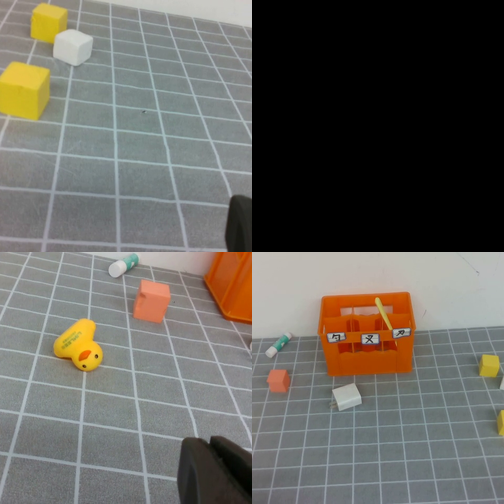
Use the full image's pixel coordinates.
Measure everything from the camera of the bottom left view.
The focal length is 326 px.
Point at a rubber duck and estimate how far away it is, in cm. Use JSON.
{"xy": [78, 344], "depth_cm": 29.2}
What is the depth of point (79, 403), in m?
0.28
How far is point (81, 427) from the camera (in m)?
0.26
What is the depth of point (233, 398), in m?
0.31
